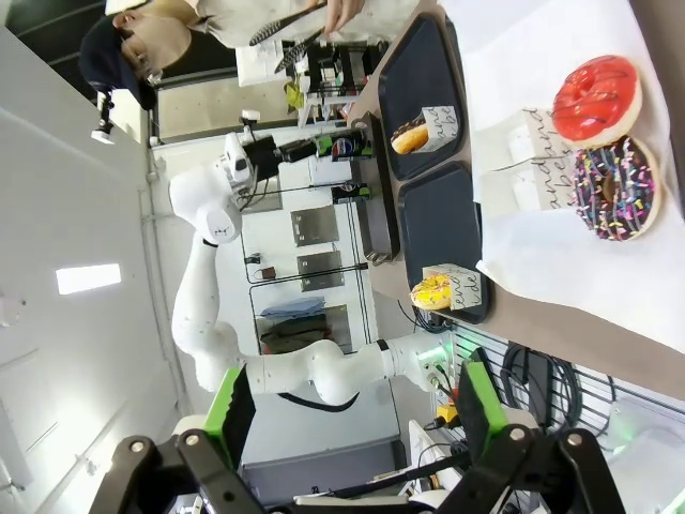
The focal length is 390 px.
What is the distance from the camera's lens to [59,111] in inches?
82.59

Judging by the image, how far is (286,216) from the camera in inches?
142.25

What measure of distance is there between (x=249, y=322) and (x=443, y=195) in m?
3.38

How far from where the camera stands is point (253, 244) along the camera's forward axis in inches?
142.70

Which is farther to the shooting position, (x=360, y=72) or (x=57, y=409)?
(x=360, y=72)

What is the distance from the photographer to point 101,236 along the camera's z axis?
262.1 centimetres

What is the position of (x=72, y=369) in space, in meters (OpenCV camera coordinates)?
(-1.672, 0.637, 2.019)

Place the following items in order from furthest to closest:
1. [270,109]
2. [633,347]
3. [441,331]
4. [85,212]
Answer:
[270,109], [85,212], [441,331], [633,347]

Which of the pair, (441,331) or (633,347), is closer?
(633,347)

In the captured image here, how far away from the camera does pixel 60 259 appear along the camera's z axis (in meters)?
2.08

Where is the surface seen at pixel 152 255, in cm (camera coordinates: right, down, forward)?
(-174.2, -13.0, 342.0)

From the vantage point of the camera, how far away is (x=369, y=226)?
101.5cm

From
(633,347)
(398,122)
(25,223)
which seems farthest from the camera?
(25,223)

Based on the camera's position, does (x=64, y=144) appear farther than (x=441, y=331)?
Yes

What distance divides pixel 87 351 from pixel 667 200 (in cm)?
286.3

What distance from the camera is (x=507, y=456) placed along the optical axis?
80 millimetres

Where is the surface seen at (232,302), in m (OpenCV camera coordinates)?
(-1.012, 0.325, 3.702)

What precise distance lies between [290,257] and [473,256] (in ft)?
10.51

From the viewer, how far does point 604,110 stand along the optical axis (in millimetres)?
210

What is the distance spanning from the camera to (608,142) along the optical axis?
224 millimetres

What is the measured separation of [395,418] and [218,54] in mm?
4124

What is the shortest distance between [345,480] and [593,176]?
4130 mm

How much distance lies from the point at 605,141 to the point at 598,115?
0.80 inches
